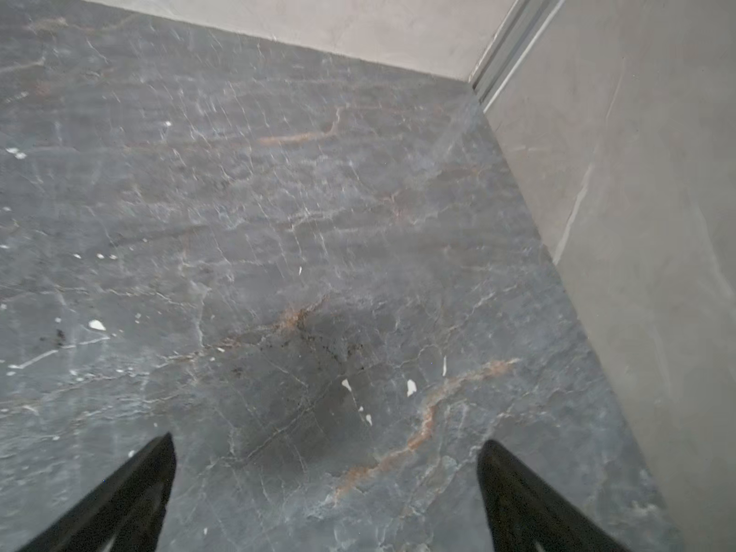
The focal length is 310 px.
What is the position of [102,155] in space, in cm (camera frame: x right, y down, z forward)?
(-21.2, -9.1, 22.1)

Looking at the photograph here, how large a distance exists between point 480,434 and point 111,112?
382 millimetres

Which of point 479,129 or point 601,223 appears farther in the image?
point 479,129

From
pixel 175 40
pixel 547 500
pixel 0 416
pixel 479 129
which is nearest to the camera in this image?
pixel 547 500

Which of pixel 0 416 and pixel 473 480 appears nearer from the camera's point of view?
pixel 0 416

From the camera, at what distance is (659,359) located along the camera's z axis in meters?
0.32

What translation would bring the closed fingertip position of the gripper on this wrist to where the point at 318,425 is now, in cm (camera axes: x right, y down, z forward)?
(-1.8, 3.8, 10.0)

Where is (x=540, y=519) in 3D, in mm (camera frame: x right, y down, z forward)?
(38, 51, 76)

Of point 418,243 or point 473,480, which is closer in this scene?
point 473,480

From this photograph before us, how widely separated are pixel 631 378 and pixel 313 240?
32.3 cm

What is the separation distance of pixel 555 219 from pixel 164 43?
479 millimetres

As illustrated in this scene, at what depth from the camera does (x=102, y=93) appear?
0.25m

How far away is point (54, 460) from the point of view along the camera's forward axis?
0.14 metres

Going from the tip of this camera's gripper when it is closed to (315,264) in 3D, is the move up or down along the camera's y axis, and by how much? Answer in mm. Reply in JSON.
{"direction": "up", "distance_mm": 59}

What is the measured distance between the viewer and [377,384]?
219 mm

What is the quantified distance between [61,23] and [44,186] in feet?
0.65

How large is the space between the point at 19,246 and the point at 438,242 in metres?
0.32

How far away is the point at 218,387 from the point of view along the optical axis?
0.595 feet

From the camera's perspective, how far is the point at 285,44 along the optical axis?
14.48 inches

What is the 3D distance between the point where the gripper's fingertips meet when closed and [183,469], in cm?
11.8

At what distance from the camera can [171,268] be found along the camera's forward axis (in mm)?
202

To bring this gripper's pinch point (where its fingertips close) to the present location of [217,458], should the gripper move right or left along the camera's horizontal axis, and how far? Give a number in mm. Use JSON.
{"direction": "left", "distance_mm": 71}

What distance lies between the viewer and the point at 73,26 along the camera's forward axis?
0.27 m

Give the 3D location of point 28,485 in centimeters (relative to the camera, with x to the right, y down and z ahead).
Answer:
(-16.7, 9.7, 13.1)

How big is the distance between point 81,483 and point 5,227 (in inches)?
6.46

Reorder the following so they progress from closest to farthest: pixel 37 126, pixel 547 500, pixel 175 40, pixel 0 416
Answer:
1. pixel 547 500
2. pixel 0 416
3. pixel 37 126
4. pixel 175 40

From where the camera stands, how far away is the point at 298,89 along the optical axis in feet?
1.11
